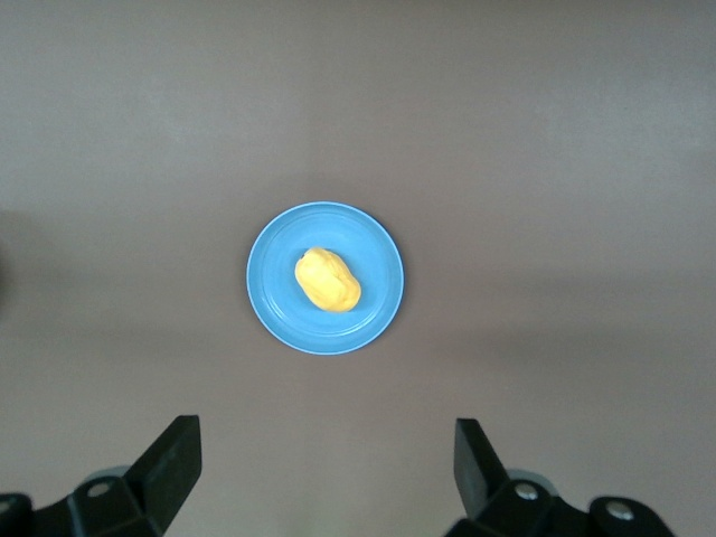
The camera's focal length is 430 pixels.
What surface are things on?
A plain, greyish flat surface
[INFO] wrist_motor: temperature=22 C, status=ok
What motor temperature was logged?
22 C
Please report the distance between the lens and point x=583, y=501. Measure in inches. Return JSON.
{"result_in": 24.1}
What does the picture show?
A lumpy yellow object rests on a round blue plate on a plain grey surface, with two black gripper fingers at the bottom edge.
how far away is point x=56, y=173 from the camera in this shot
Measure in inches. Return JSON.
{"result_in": 21.9}
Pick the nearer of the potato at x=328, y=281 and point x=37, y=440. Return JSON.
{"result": "potato at x=328, y=281"}
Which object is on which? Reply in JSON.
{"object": "yellow lumpy item", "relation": "on", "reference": "blue plate"}
